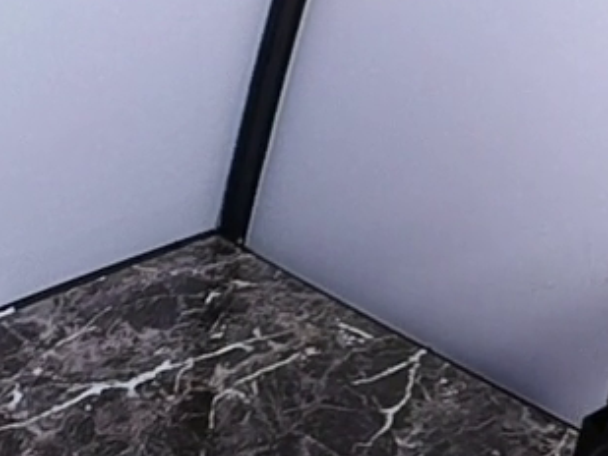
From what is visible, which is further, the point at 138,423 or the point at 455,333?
the point at 455,333

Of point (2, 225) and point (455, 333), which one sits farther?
point (455, 333)

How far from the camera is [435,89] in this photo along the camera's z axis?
2.355ft

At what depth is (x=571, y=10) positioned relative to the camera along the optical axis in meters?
0.613

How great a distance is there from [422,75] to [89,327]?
17.04 inches

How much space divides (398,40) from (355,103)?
91 mm

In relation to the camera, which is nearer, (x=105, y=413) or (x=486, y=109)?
(x=105, y=413)

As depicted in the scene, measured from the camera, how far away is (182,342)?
0.614 metres

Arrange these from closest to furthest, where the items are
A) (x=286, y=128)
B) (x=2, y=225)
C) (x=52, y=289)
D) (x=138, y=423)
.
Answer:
(x=138, y=423) < (x=2, y=225) < (x=52, y=289) < (x=286, y=128)

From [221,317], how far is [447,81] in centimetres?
34.3

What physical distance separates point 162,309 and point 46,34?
0.936 ft

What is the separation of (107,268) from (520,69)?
19.20 inches

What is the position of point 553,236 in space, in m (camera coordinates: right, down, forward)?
(0.260, 0.007, 0.671)

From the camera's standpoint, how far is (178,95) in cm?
73.1

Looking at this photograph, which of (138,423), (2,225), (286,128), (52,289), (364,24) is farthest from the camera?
(286,128)

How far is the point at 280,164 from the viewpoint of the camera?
86.1cm

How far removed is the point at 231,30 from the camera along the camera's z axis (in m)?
0.752

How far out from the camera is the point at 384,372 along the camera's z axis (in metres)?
0.646

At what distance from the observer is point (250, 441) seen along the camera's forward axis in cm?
51.7

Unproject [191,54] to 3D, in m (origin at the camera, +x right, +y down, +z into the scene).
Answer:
(-0.125, -0.189, 0.719)

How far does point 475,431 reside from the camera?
58.9 centimetres

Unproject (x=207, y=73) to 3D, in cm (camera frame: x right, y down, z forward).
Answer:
(-11.2, -17.5, 75.4)
